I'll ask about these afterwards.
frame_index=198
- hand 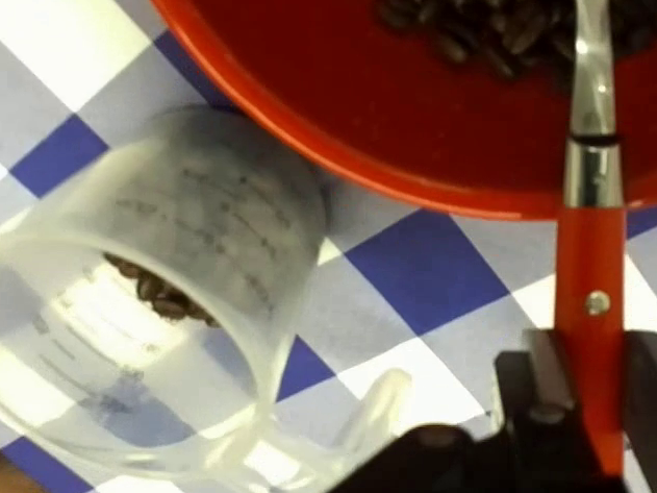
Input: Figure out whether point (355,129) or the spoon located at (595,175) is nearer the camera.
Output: The spoon located at (595,175)
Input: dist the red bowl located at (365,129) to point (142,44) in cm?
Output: About 8.8 cm
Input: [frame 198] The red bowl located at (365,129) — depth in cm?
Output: About 18.2 cm
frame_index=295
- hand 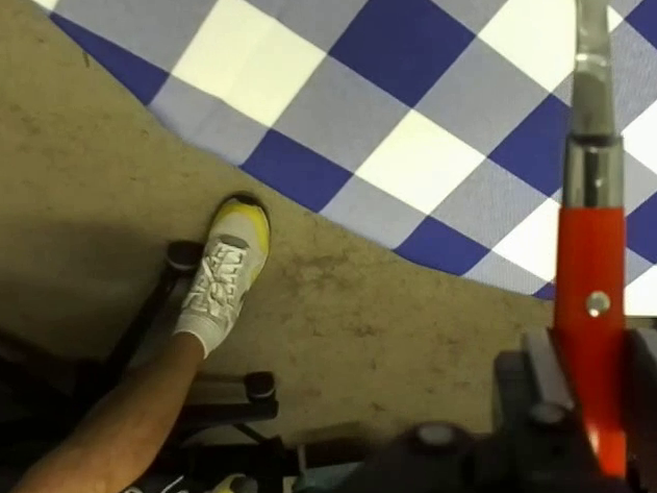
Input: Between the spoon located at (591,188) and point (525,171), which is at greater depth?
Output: Point (525,171)
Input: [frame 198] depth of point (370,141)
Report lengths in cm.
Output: About 18.0 cm
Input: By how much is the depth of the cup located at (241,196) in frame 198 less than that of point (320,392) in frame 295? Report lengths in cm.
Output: 146.8 cm
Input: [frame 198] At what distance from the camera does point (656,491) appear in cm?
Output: About 12.9 cm
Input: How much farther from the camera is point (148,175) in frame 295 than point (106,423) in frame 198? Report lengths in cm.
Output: 103.2 cm
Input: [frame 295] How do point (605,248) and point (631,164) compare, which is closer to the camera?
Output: Point (605,248)
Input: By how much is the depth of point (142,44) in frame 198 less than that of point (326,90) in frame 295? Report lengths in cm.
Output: 7.9 cm
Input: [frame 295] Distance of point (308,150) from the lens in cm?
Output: About 33.6 cm
